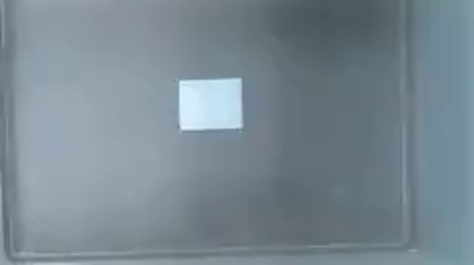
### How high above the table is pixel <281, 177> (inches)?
0.0 inches

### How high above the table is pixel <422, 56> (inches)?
0.6 inches

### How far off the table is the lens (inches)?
21.8 inches

